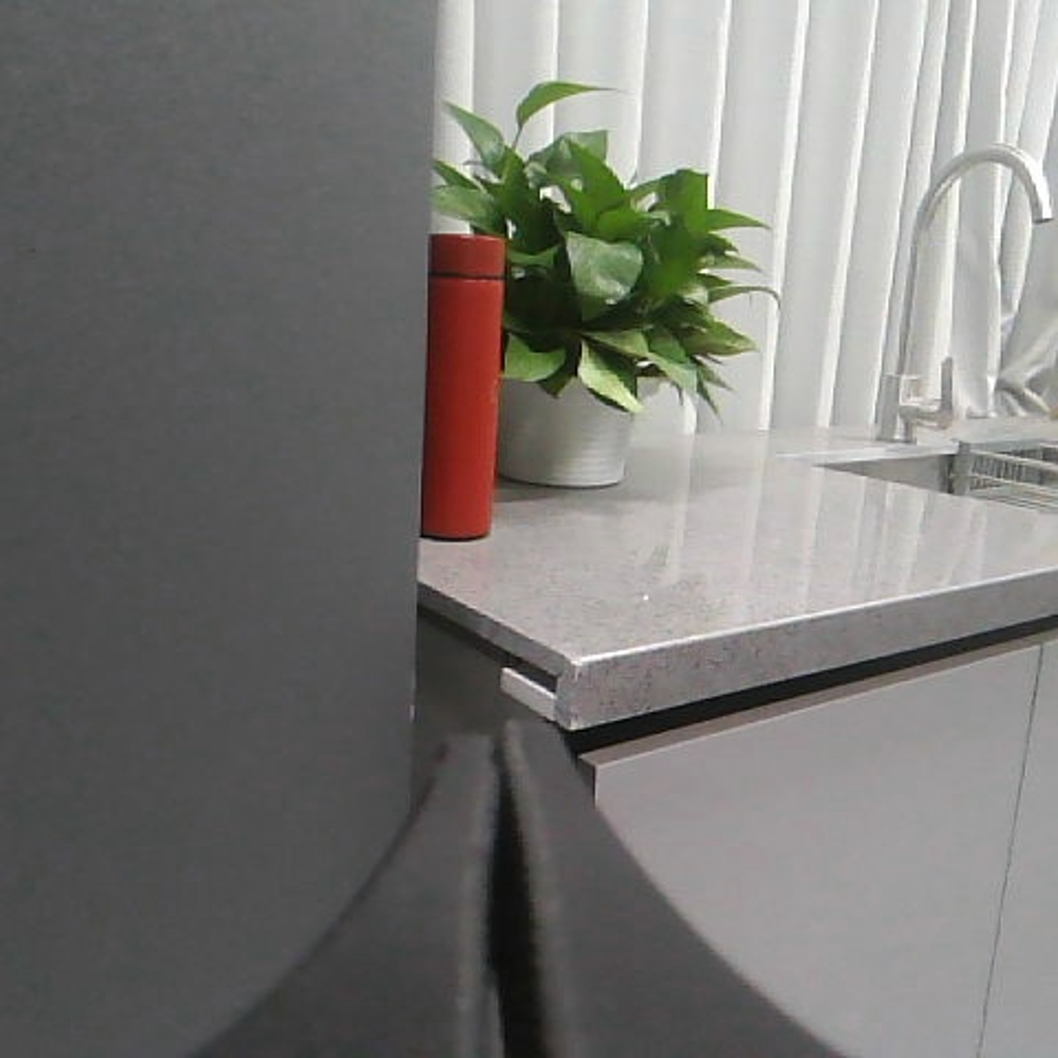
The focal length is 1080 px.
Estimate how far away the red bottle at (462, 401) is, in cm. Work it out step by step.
Real size ~ 23.7 cm
Edge pixels: (458, 539), (468, 237)
Size in the image = sqrt((468 - 458)**2 + (539 - 237)**2) = 302 px
Distance = focal length * real size / size in the image = 1080 * 23.7 / 302 = 84.8 cm
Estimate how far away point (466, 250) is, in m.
0.796
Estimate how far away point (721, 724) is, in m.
0.687
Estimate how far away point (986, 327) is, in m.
1.893
